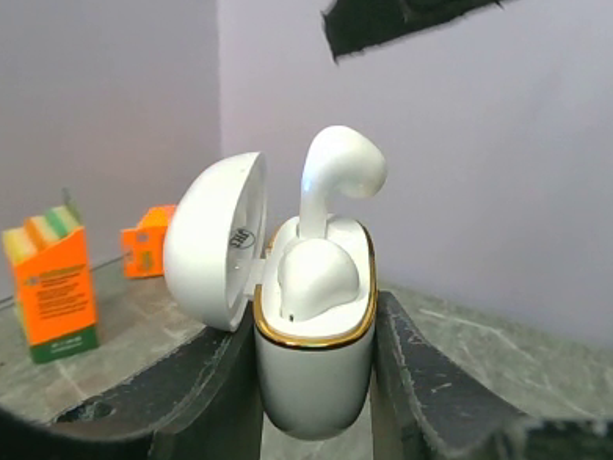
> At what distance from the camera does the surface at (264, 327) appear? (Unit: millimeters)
109 millimeters
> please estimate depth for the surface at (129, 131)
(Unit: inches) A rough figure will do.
33 inches
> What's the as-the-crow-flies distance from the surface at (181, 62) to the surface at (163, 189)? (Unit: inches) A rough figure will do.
7 inches
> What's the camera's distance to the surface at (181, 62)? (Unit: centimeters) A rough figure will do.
88 centimeters
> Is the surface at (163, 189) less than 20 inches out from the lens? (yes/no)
no
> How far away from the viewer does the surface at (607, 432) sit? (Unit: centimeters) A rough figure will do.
3 centimeters
